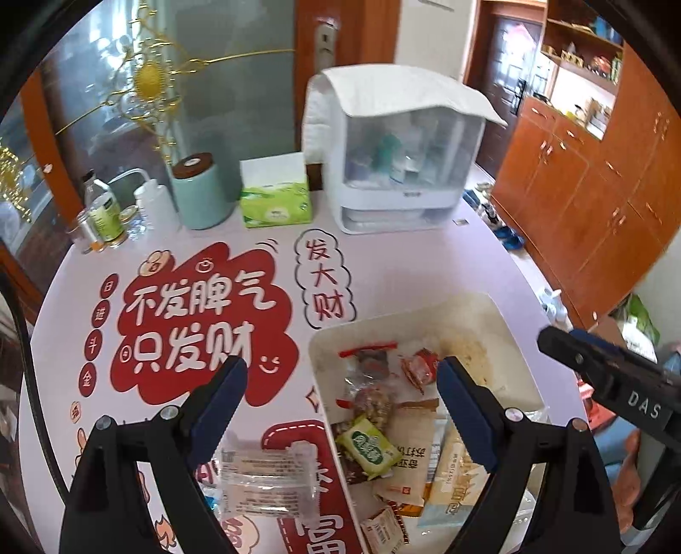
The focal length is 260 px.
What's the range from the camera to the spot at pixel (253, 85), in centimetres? 38cm
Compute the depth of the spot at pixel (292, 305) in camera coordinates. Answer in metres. 0.39m
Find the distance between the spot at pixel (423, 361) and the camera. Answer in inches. 12in
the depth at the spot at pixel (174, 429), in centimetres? 6cm
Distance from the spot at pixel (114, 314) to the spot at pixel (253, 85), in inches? 20in
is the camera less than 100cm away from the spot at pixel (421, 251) yes
